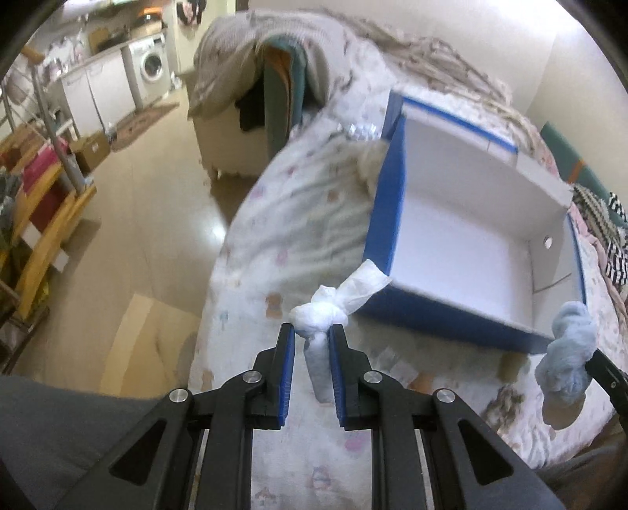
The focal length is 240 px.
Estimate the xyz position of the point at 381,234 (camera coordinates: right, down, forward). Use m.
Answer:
(0.067, -0.032, 0.223)

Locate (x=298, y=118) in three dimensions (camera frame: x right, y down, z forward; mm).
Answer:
(-32, -356, 500)

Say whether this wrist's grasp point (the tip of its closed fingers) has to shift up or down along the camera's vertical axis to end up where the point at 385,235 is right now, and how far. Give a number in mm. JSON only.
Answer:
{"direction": "up", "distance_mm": 63}

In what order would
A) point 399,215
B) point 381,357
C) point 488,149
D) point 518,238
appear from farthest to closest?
1. point 488,149
2. point 518,238
3. point 381,357
4. point 399,215

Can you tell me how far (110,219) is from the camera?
91.4 cm

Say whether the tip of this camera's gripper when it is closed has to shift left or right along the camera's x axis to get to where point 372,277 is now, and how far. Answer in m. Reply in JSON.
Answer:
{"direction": "right", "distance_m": 0.038}

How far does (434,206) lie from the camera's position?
339 mm

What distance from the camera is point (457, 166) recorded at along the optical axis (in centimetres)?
27.6

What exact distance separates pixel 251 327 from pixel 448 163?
333 millimetres

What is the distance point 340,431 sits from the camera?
0.201 meters

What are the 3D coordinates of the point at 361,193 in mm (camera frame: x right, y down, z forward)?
(82, -120, 377)

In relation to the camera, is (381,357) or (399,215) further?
(381,357)

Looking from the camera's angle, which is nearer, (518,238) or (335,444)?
(335,444)

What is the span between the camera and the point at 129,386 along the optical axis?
1.535 feet

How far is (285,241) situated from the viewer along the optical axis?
317 mm

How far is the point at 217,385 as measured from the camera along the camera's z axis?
211 millimetres

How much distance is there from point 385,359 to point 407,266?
0.123m

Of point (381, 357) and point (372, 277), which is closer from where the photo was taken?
point (372, 277)

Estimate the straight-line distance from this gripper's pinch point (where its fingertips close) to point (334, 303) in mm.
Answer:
21

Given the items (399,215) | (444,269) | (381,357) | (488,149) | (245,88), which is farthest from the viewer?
(245,88)

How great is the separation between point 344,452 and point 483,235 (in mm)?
373

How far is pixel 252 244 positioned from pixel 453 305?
247mm

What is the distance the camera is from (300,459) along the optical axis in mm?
181

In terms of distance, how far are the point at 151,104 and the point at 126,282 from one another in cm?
225.6

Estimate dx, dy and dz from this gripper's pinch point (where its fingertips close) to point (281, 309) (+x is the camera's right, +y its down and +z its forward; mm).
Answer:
(-34, 13, 135)

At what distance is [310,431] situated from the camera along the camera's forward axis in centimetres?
19.9

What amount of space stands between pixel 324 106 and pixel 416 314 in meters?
0.544
